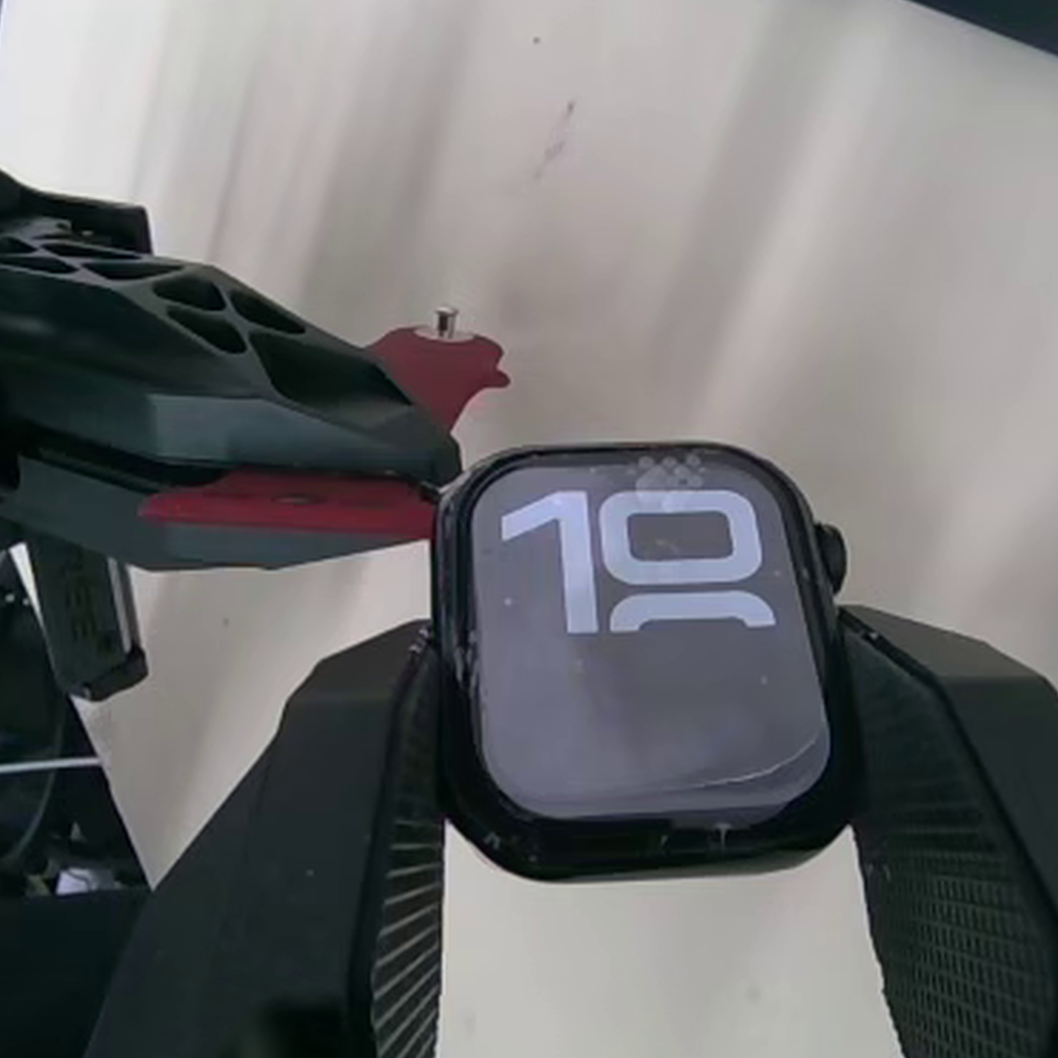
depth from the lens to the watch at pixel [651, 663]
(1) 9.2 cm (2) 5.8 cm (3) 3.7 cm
(1)
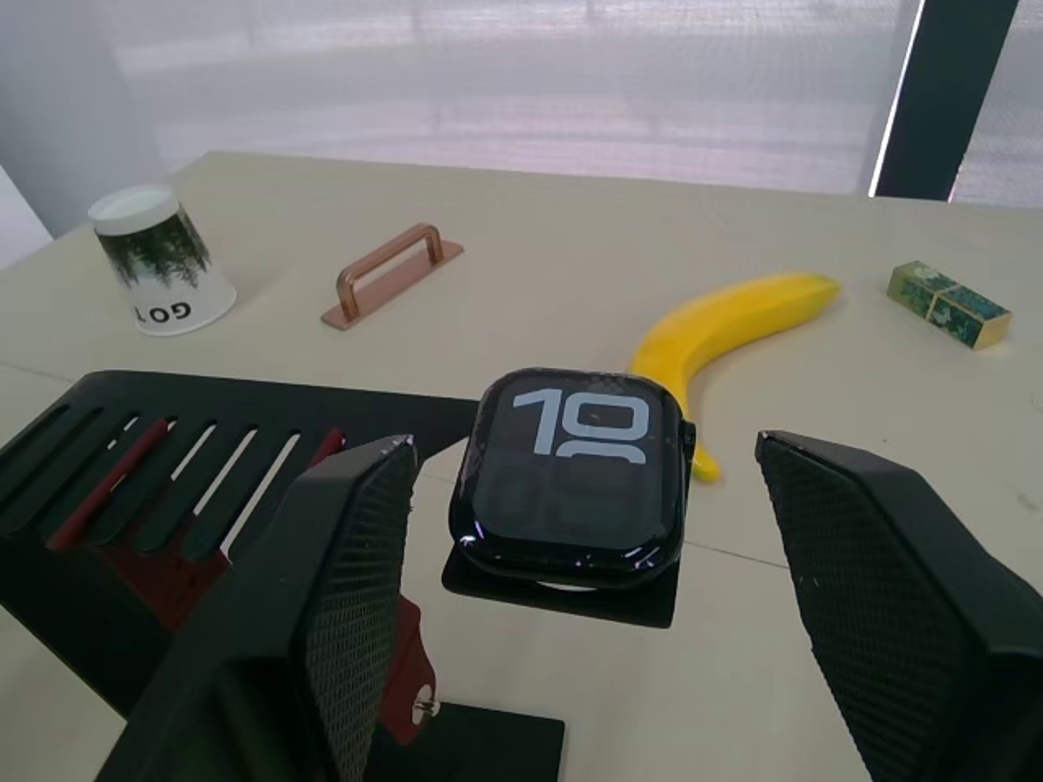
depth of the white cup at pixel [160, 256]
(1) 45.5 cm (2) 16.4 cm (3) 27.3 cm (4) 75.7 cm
(1)
